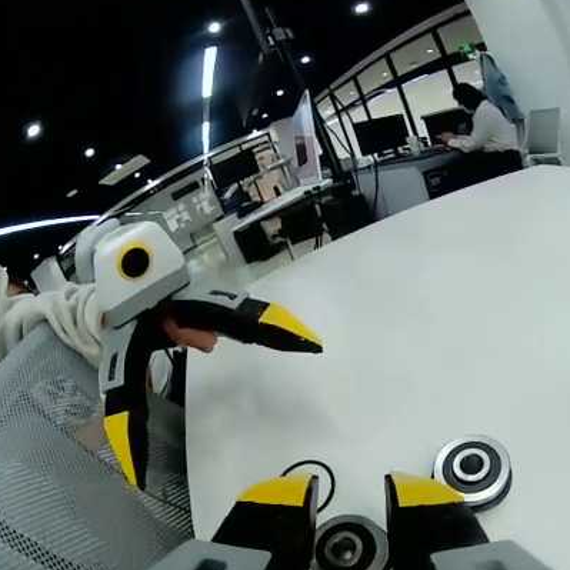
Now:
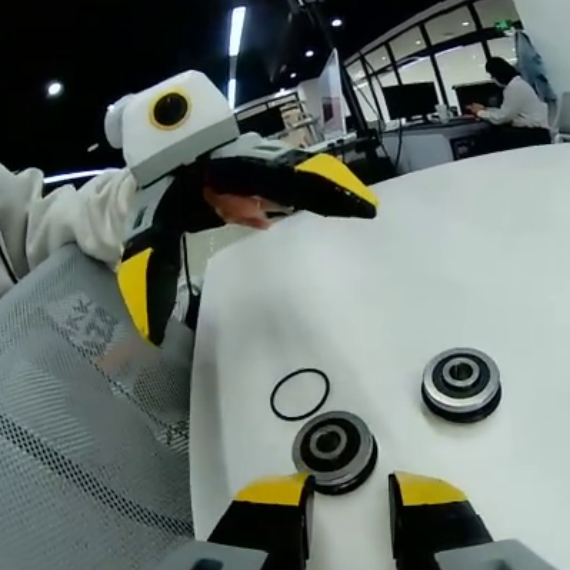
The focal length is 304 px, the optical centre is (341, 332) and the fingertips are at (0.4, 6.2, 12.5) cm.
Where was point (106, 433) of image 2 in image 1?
[103, 527]
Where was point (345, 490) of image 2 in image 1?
out of view
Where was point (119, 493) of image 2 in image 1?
out of view
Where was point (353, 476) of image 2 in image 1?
out of view
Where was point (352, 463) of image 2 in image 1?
[369, 569]
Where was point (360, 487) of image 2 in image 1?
out of view
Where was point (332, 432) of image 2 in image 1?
[346, 538]
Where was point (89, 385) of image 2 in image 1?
[80, 474]
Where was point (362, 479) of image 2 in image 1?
out of view
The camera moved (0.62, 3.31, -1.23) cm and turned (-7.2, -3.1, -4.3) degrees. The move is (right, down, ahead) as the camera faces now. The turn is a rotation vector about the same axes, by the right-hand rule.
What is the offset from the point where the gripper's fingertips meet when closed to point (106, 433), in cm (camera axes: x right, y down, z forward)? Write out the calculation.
In image 1: (103, 527)
Lens distortion: too large to triangulate
Depth by eye ≈ 16.3 cm
Right of the camera ≈ -17.1 cm
Down from the camera ≈ 7.4 cm
From the fingertips = (right, down, depth) − fingertips = (-17.1, 7.4, 16.3) − (0.4, 6.2, 12.5) = (-17.5, 1.2, 3.8) cm
Between the fingers? no
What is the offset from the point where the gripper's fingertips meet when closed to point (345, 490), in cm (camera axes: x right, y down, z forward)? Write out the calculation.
In image 1: out of view, so can't triangulate
Depth by eye ≈ 13.2 cm
Right of the camera ≈ 0.2 cm
Down from the camera ≈ 7.6 cm
From the fingertips = (right, down, depth) − fingertips = (0.2, 7.6, 13.2) − (0.4, 6.2, 12.5) = (-0.2, 1.4, 0.7) cm
Between the fingers? maybe
